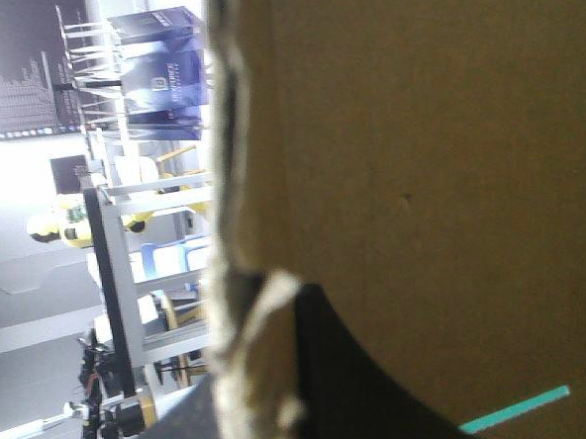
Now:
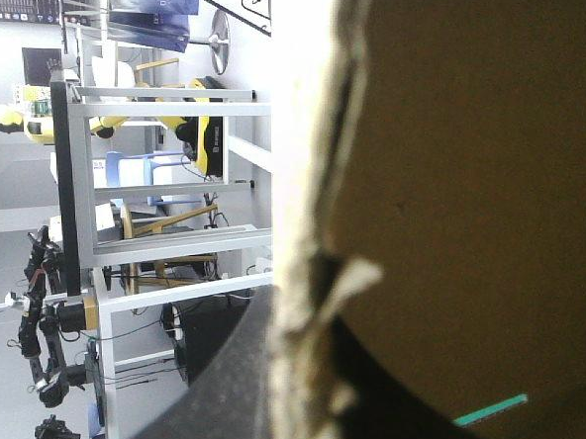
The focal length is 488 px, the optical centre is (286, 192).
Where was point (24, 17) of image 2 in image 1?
[48, 131]
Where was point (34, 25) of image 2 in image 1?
[58, 136]
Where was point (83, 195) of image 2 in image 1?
[125, 291]
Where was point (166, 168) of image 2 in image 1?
[199, 251]
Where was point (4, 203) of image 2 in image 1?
[48, 311]
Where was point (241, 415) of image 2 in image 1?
on the gripper
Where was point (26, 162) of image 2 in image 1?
[65, 268]
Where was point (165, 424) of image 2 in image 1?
on the gripper
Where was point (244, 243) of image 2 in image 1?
hidden
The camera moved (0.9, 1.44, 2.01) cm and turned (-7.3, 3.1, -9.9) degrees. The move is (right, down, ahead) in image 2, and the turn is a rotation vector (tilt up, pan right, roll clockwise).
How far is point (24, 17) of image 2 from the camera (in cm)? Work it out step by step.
Match in image 1: (48, 131)
Lens distortion: small
Corrected for the turn = (48, 131) rotated by (7.3, -3.1, 9.9) degrees = (27, 19)
Shift in x = 27 − 24 = 3 px, too small to triangulate
Depth by eye ≈ 321.0 cm
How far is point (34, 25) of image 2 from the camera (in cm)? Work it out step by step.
Match in image 1: (58, 136)
Lens distortion: small
Corrected for the turn = (58, 136) rotated by (7.3, -3.1, 9.9) degrees = (37, 26)
Shift in x = 37 − 34 = 3 px, too small to triangulate
Depth by eye ≈ 330.0 cm
